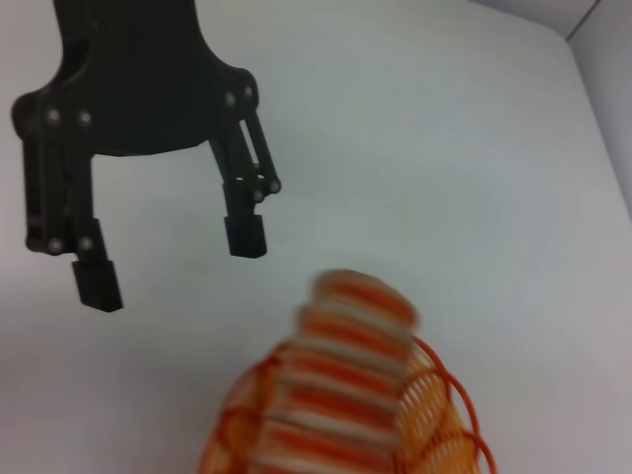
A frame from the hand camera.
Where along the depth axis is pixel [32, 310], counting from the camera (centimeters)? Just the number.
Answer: 30.2
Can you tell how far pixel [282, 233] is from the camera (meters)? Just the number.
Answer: 0.378
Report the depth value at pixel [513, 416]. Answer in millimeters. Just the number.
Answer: 357
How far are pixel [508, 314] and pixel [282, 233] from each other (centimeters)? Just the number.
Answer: 15.9
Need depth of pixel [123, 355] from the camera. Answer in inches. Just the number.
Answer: 12.0
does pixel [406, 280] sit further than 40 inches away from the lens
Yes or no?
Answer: No
